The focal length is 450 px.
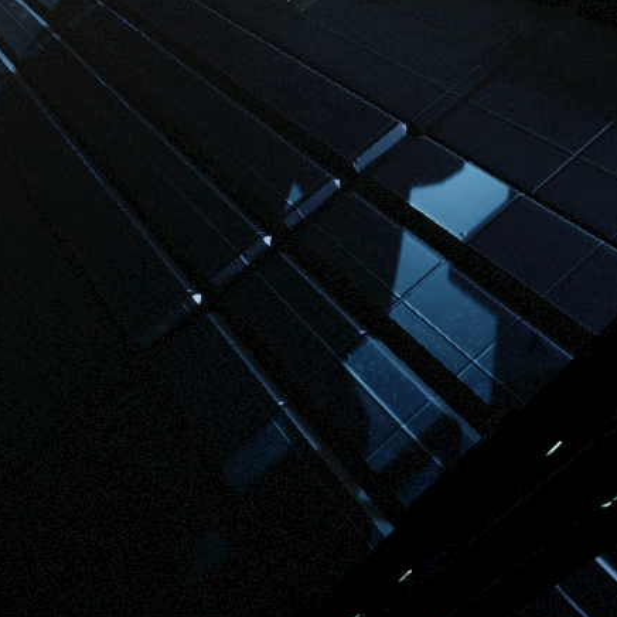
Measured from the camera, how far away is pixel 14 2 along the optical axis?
7.81 m

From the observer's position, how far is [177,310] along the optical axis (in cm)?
437

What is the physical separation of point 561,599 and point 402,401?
4.83 feet

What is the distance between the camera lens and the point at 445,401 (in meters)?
3.80

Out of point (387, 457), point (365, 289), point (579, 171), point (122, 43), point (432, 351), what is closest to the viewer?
point (387, 457)

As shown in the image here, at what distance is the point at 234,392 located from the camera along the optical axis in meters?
3.90

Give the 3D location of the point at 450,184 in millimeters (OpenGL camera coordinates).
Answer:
(1315, 1172, -4375)

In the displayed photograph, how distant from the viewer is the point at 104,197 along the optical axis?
5.20m

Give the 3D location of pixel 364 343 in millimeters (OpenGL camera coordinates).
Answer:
(450, -286, -3886)

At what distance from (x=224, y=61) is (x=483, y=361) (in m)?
4.93

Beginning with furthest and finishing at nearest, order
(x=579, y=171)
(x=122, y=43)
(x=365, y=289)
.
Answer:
1. (x=122, y=43)
2. (x=579, y=171)
3. (x=365, y=289)

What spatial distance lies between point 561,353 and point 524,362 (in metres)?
0.27

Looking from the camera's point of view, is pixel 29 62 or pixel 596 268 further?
pixel 29 62

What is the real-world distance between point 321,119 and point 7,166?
4683 millimetres

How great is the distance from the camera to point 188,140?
537 cm

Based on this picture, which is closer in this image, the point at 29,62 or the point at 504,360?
the point at 504,360

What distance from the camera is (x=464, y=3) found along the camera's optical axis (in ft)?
18.6

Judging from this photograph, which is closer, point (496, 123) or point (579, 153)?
point (579, 153)

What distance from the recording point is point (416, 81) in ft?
17.3

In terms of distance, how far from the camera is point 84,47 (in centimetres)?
677

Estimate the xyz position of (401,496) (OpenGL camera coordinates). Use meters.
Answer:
(0.64, -1.33, -3.37)

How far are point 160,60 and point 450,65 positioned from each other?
12.7 feet

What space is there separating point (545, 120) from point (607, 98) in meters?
0.61
